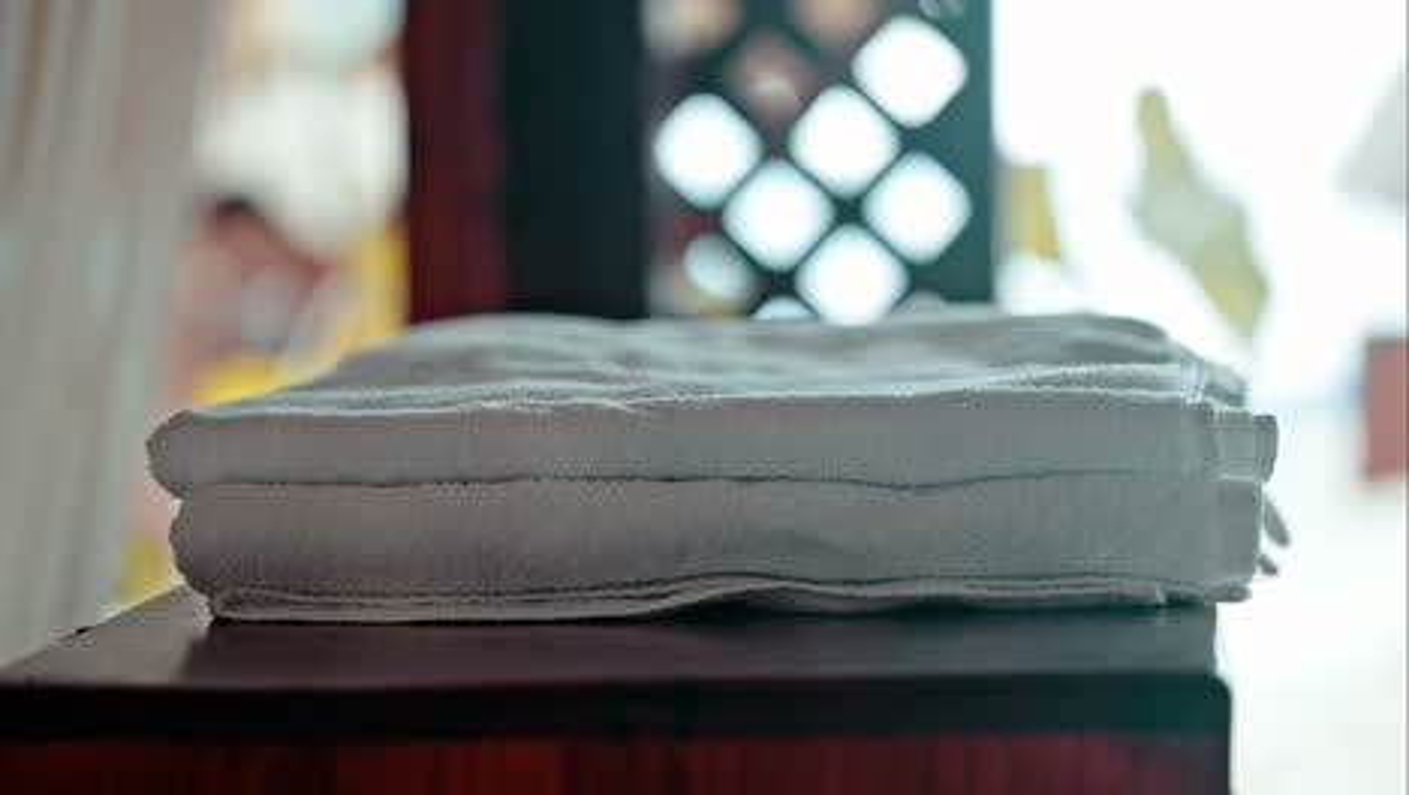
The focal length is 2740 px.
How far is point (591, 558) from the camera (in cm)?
88.2
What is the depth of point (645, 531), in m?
0.88
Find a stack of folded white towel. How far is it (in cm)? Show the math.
Location: (730, 468)
Edge pixels: (170, 486), (1272, 459)
Apparent size = √((1272 − 170)² + (486 − 459)²) = 1102 px
Physical size ≈ 35.7 cm
Depth = focal length × physical size ÷ apparent size = 2740 × 35.7 ÷ 1102 = 88.8 cm
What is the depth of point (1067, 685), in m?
0.78
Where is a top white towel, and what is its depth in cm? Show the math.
Location: (736, 405)
Edge pixels: (158, 432), (1269, 423)
Apparent size = √((1269 − 158)² + (432 − 423)²) = 1111 px
Physical size ≈ 36.7 cm
Depth = focal length × physical size ÷ apparent size = 2740 × 36.7 ÷ 1111 = 90.5 cm
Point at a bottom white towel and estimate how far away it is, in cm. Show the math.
Location: (715, 546)
Edge pixels: (182, 555), (1256, 537)
Apparent size = √((1256 − 182)² + (555 − 537)²) = 1074 px
Physical size ≈ 34.6 cm
Depth = focal length × physical size ÷ apparent size = 2740 × 34.6 ÷ 1074 = 88.3 cm
